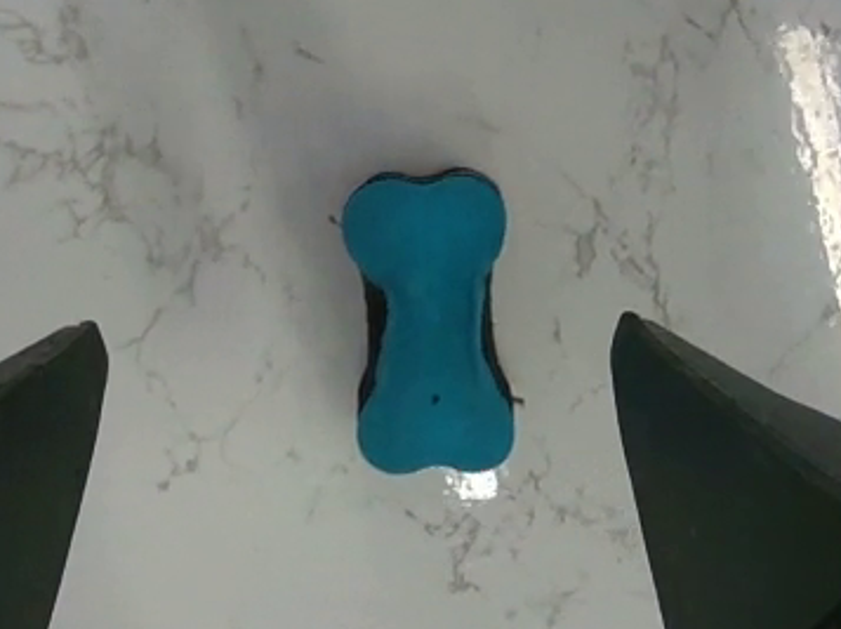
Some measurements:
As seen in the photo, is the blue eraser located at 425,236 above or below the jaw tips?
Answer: above
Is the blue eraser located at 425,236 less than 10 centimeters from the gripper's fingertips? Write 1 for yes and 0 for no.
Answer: 1
